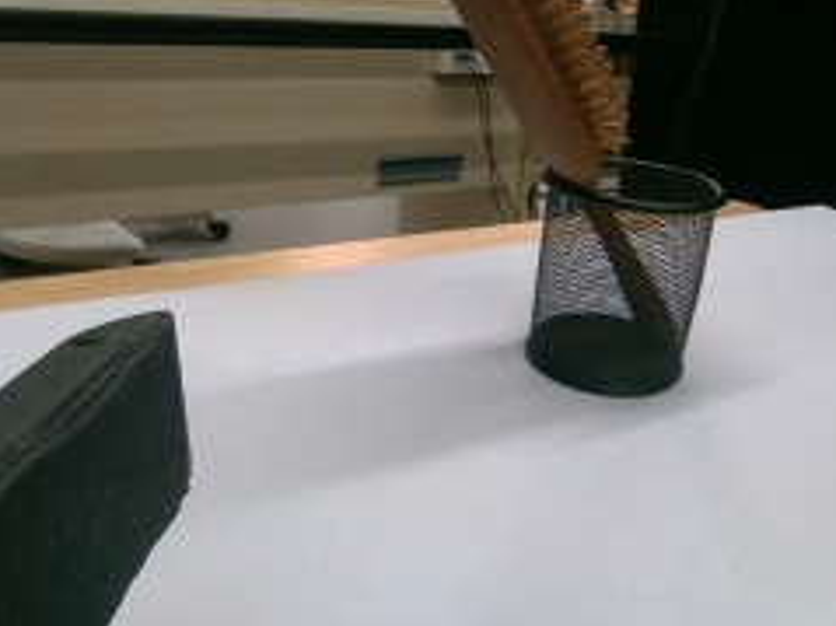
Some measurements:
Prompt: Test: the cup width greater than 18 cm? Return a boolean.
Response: False

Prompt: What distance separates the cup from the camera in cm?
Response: 33.8 cm.

